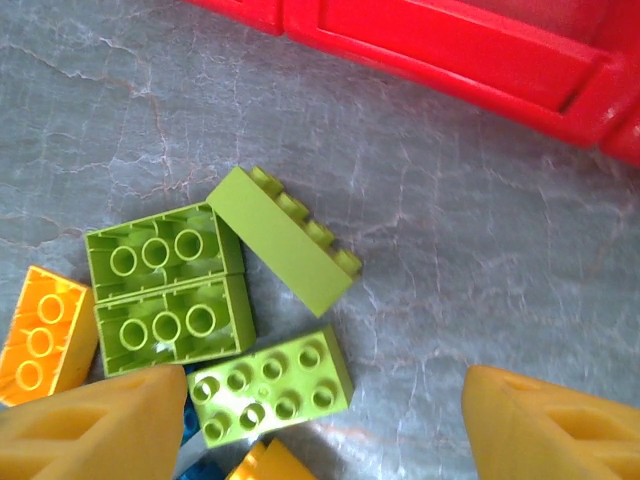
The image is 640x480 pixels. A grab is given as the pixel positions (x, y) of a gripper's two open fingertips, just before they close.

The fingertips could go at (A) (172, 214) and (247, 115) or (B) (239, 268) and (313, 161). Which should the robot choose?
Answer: B

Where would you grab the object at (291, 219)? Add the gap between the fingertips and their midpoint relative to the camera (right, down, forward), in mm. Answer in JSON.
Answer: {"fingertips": [[261, 274], [334, 197]], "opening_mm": 46, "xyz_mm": [-12, 0, 169]}

